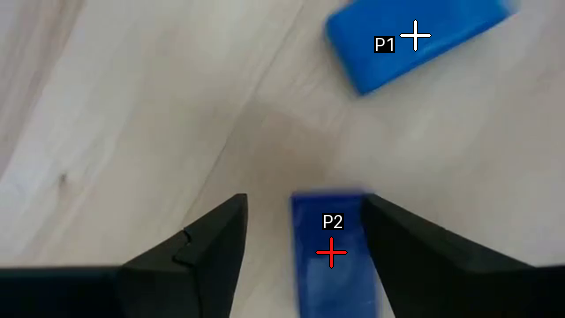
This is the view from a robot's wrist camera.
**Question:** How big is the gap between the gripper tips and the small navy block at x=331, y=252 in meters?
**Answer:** 0.023 m

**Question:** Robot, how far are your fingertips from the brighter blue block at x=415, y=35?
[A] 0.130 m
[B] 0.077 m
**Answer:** B

